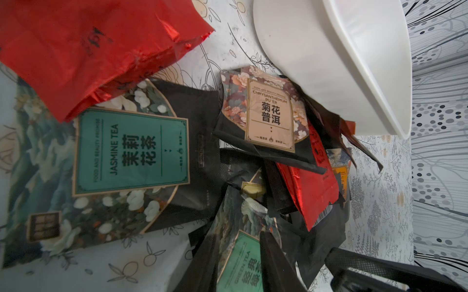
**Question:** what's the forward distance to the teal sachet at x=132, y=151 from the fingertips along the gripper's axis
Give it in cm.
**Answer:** Still 1.1 cm.

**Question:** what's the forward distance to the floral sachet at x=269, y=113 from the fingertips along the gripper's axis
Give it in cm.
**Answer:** Still 5.0 cm.

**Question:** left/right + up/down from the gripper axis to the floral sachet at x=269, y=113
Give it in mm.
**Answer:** Shift 23 mm right and 56 mm up.

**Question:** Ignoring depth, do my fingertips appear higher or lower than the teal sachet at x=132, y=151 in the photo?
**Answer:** The fingertips are lower in the photo.

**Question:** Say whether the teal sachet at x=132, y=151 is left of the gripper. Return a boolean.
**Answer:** true

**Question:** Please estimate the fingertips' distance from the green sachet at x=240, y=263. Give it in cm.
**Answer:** About 2.5 cm.

